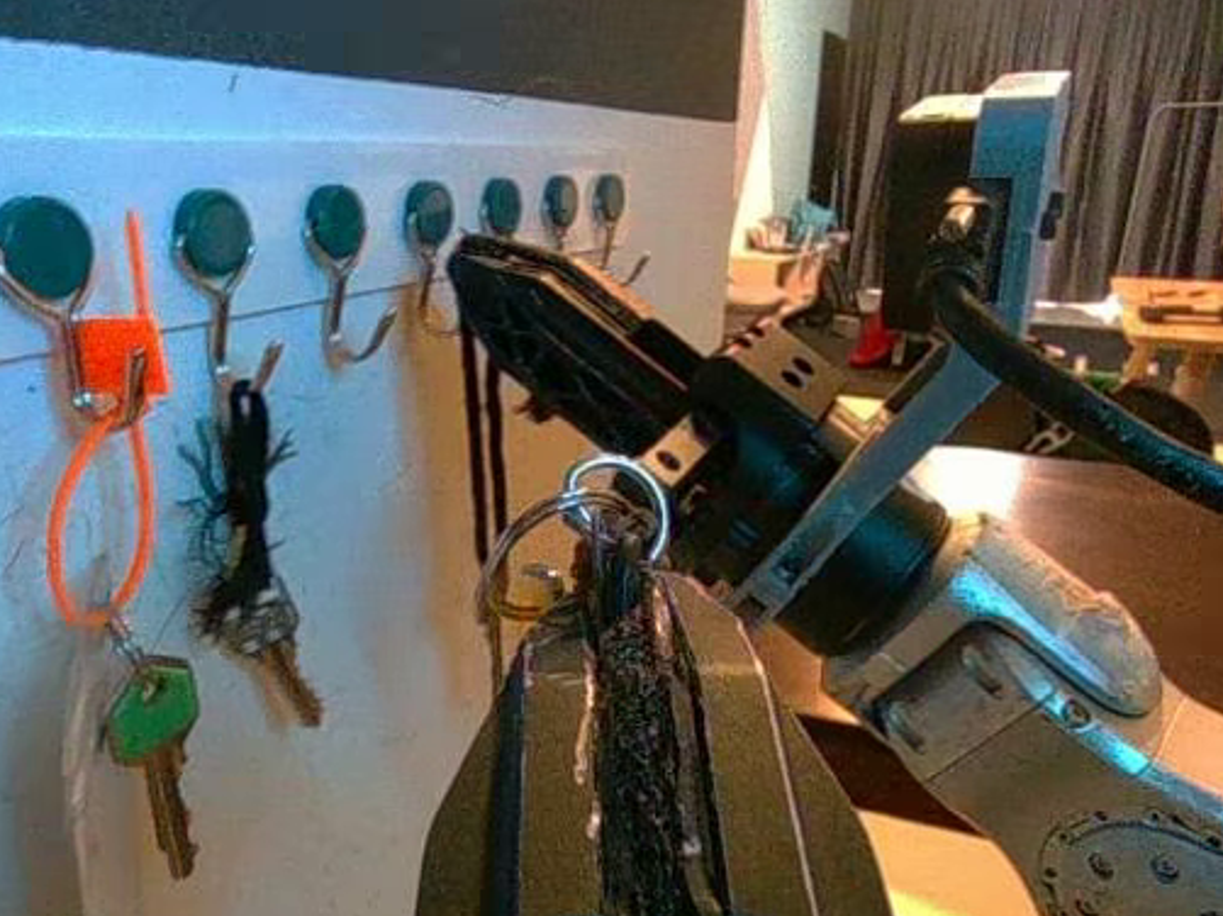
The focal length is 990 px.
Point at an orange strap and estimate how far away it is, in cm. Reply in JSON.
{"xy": [74, 615], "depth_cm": 19.2}
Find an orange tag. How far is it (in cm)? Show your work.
Location: (105, 339)
Edge pixels: (80, 359), (163, 354)
Size in pixels = √((163 - 80)² + (359 - 354)²) = 83 px
Actual size ≈ 1.5 cm
Distance from the camera = focal length · actual size / size in pixels = 990 · 1.5 / 83 = 17.9 cm
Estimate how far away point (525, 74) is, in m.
0.321
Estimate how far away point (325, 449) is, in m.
0.256
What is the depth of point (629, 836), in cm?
7.3
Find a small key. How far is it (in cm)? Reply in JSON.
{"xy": [154, 712], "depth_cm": 19.4}
